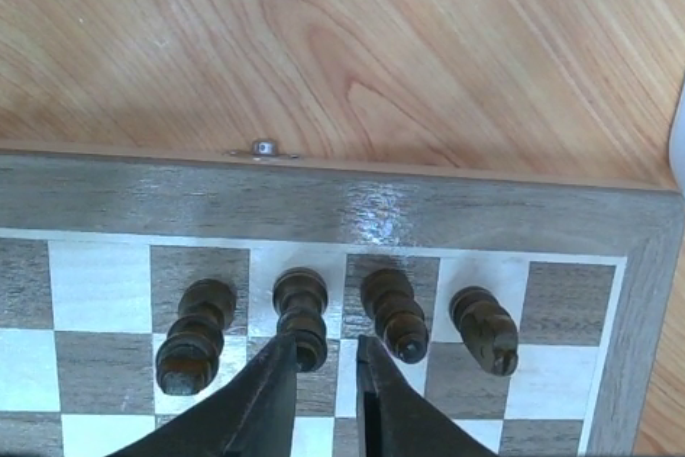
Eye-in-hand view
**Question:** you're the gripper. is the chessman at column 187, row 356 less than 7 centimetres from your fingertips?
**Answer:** Yes.

